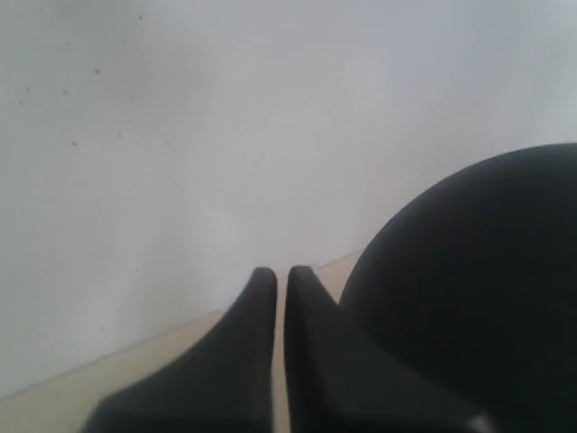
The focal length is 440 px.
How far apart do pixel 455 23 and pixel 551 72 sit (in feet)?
1.126

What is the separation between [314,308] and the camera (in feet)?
0.300

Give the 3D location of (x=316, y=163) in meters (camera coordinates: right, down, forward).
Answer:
(0.042, -0.045, 0.605)

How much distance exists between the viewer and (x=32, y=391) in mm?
499

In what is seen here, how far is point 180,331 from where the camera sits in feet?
1.944

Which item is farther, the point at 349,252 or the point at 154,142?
the point at 349,252

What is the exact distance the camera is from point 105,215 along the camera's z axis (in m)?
0.455

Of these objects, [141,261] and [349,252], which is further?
[349,252]

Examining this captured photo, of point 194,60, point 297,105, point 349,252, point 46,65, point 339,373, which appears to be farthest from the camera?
point 349,252

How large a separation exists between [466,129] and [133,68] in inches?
23.06

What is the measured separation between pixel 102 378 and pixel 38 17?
392mm

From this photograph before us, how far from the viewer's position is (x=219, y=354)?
7.2 cm

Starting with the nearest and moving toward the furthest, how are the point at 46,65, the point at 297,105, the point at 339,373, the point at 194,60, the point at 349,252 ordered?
the point at 339,373
the point at 46,65
the point at 194,60
the point at 297,105
the point at 349,252

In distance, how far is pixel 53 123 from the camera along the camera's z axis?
0.390m

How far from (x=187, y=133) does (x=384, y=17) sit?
29.0 cm

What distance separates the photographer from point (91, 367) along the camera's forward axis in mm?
527

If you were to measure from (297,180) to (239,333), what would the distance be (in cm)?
52.1

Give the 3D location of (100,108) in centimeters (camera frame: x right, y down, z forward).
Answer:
(-16.9, -8.0, 40.7)

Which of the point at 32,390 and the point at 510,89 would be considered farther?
the point at 510,89

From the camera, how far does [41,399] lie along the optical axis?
493 mm

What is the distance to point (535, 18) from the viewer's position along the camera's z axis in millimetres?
745

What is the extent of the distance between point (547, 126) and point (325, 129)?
62.7 cm

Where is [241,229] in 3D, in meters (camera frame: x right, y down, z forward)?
(-0.059, 0.043, 0.577)
